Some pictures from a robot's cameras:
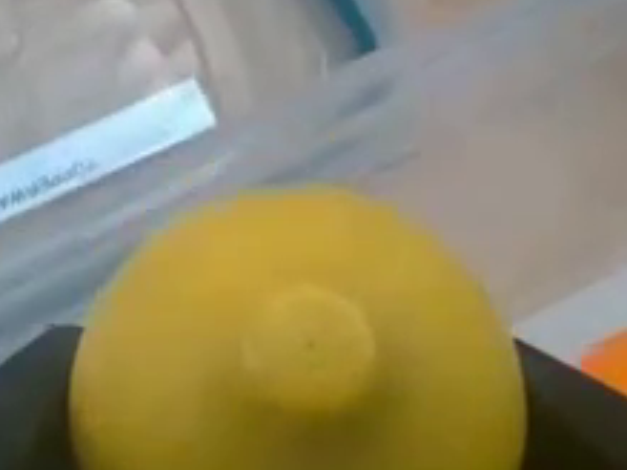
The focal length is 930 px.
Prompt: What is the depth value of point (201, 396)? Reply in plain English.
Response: The camera is 7.8 cm from point (201, 396).

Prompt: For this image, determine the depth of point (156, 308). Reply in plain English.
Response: Roughly 8.4 cm.

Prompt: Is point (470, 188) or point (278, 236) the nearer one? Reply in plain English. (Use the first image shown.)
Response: Point (278, 236) is closer to the camera.

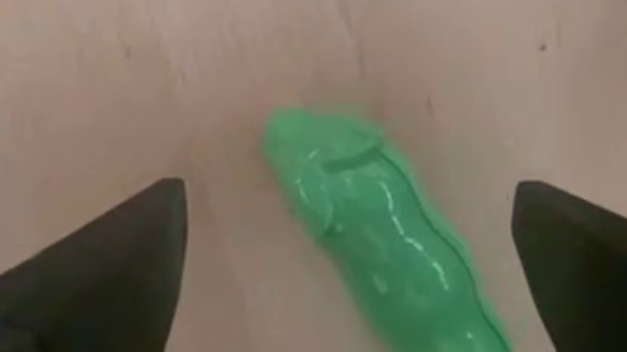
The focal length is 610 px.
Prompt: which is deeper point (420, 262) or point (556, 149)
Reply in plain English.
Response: Point (556, 149).

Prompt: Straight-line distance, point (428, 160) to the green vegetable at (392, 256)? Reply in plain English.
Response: Approximately 3.5 cm.

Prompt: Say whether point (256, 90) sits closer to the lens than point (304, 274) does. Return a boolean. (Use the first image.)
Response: False

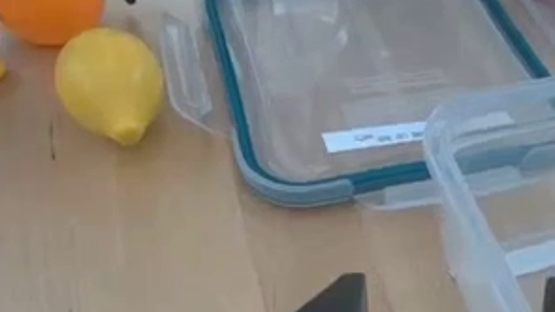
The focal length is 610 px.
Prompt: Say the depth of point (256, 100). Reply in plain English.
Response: About 30.4 cm.

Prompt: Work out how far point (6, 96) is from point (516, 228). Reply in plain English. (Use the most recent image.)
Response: ~24.5 cm

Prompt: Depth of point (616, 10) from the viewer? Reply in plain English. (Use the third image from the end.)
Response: About 13.0 cm.

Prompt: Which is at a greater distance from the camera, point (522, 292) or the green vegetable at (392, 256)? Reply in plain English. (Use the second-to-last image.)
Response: The green vegetable at (392, 256).

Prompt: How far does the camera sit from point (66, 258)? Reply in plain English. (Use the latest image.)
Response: It's 25.5 cm away.

